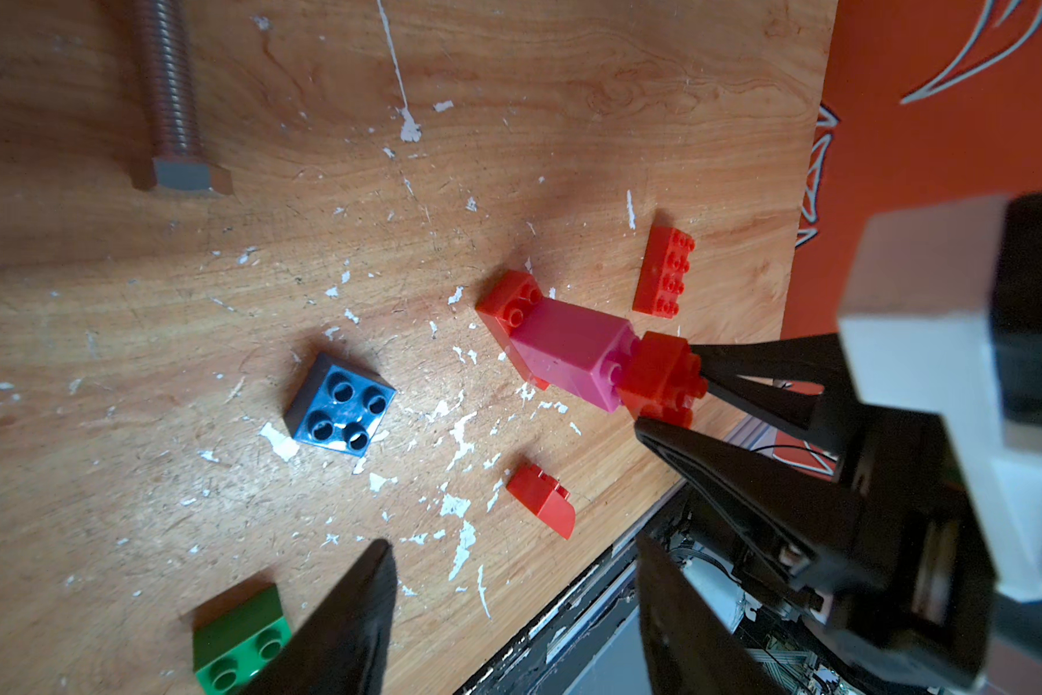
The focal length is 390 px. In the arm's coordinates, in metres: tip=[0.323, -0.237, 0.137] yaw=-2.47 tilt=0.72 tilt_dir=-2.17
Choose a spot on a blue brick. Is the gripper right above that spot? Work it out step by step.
Blue brick: at (342, 399)
Going straight down, the gripper lands at: (361, 412)
Error right in the image ~ -0.007 m
Error up in the image ~ 0.008 m
Image right, in the arm's axes = (cos(yaw), sin(yaw)) = (cos(-2.47), sin(-2.47)) = (-0.783, -0.622)
Image up, in the arm's axes = (-sin(yaw), cos(yaw)) = (0.622, -0.783)
Move = error right * image right + error up * image up = -0.007 * (-0.783, -0.622) + 0.008 * (0.622, -0.783) = (0.010, -0.002) m
Goal = tip + move = (0.323, -0.237) + (0.010, -0.002) = (0.333, -0.239) m
Distance to move = sqrt(0.010**2 + (-0.002)**2) = 0.010 m
Lined up (within 0.02 m)? 0.010 < 0.02, so yes
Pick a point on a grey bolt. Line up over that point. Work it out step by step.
Grey bolt: at (180, 167)
Going straight down, the gripper lands at: (361, 412)
Error right in the image ~ -0.045 m
Error up in the image ~ 0.088 m
Image right, in the arm's axes = (cos(yaw), sin(yaw)) = (cos(-2.47), sin(-2.47)) = (-0.783, -0.622)
Image up, in the arm's axes = (-sin(yaw), cos(yaw)) = (0.622, -0.783)
Move = error right * image right + error up * image up = -0.045 * (-0.783, -0.622) + 0.088 * (0.622, -0.783) = (0.090, -0.041) m
Goal = tip + move = (0.323, -0.237) + (0.090, -0.041) = (0.413, -0.278) m
Distance to move = sqrt(0.090**2 + (-0.041)**2) = 0.099 m
Already lined up (within 0.02 m)? 0.099 >= 0.02, so no
